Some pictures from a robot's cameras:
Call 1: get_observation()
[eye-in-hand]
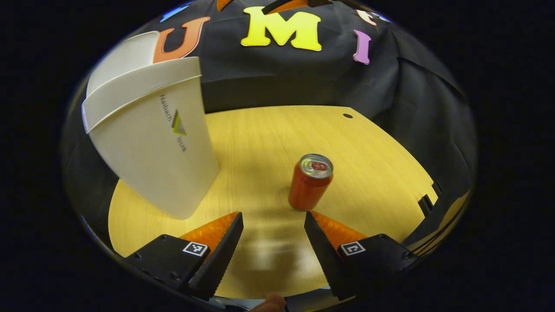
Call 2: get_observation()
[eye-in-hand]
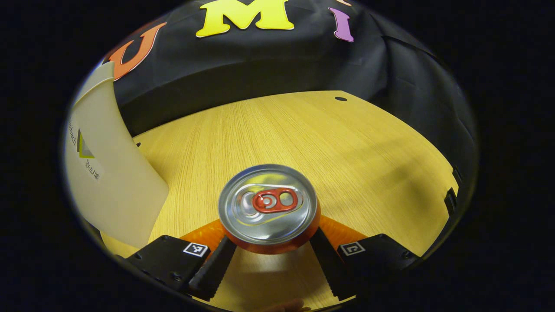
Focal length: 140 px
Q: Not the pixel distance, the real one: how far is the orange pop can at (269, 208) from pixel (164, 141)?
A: 44.0 cm
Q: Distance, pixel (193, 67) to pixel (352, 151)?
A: 55.6 cm
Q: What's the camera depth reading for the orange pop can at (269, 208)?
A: 8.0 cm
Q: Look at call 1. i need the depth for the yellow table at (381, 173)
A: 32.7 cm
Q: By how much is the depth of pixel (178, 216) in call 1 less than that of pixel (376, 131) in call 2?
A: 11.2 cm
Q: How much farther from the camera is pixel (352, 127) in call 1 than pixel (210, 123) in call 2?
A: 15.4 cm
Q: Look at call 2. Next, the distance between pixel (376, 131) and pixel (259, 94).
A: 44.5 cm
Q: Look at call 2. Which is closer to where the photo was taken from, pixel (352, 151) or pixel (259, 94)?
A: pixel (352, 151)
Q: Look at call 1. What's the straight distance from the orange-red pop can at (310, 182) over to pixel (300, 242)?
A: 12.7 cm
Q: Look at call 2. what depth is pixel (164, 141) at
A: 32.9 cm
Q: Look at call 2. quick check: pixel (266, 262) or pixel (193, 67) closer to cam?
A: pixel (266, 262)
